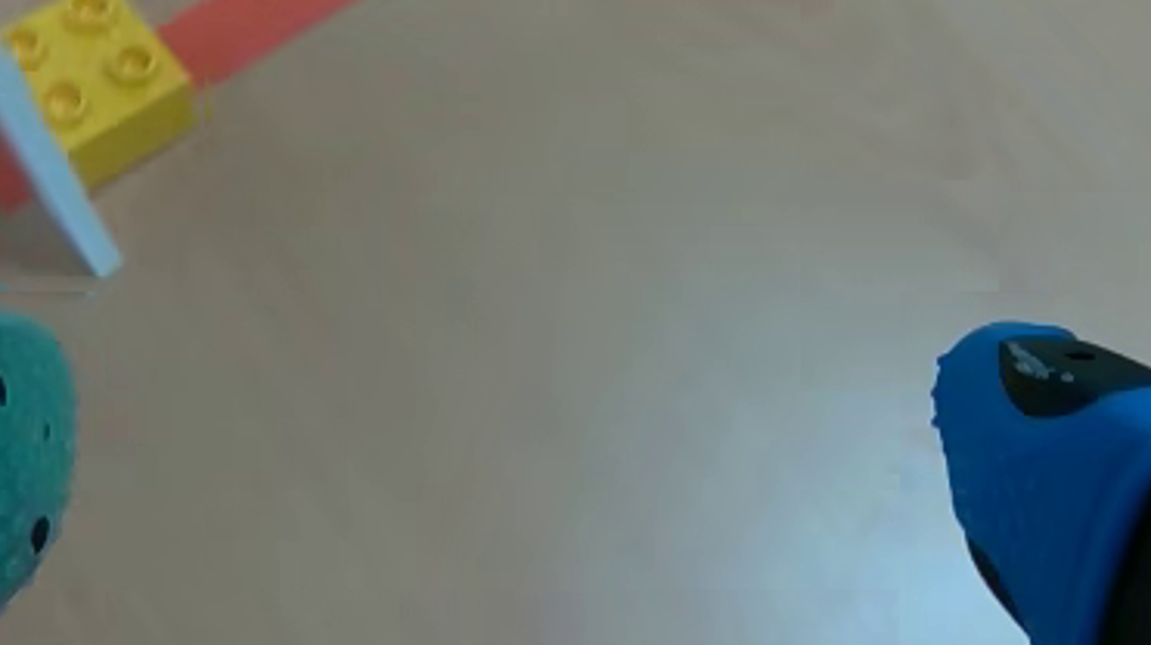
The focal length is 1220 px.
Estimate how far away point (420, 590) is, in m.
0.247
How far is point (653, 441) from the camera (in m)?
0.261
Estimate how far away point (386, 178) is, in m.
0.274
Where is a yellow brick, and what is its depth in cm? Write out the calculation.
Location: (94, 79)
Opposite edges: (55, 0), (150, 153)
Apparent size = √((150 - 55)² + (153 - 0)²) = 180 px
Physical size ≈ 3.6 cm
Depth = focal length × physical size / apparent size = 1220 × 3.6 / 180 = 24.4 cm
